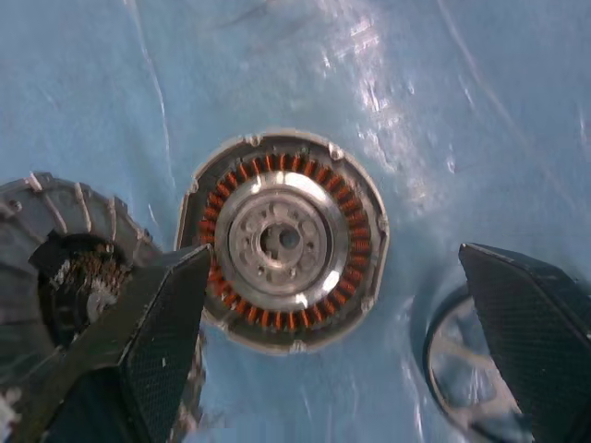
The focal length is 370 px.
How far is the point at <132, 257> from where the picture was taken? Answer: approx. 12.4 cm
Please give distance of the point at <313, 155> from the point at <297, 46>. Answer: approx. 6.4 cm
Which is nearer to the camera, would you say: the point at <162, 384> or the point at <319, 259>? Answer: the point at <162, 384>
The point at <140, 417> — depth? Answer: approx. 6.1 cm
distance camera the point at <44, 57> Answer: approx. 20.6 cm
